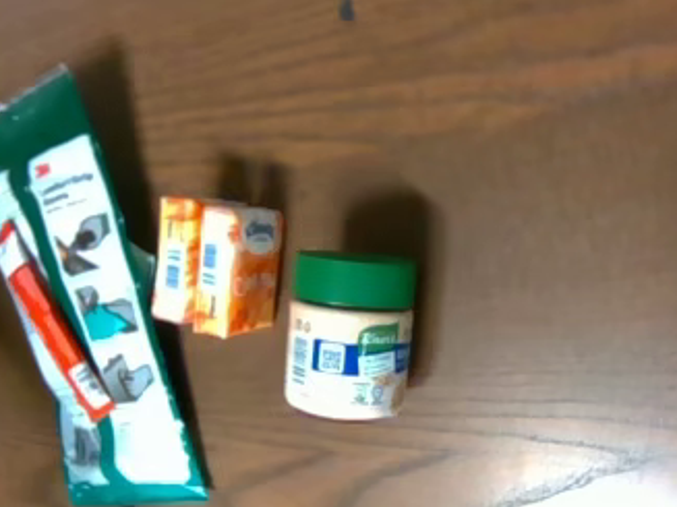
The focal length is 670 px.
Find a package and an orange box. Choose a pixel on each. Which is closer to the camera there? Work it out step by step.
Package: at (30, 150), depth: about 45.4 cm
Orange box: at (241, 226), depth: about 37.8 cm
Depths: 37.8 < 45.4
Answer: orange box
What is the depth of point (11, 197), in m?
0.471
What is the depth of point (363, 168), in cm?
39.3
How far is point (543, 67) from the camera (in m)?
0.341
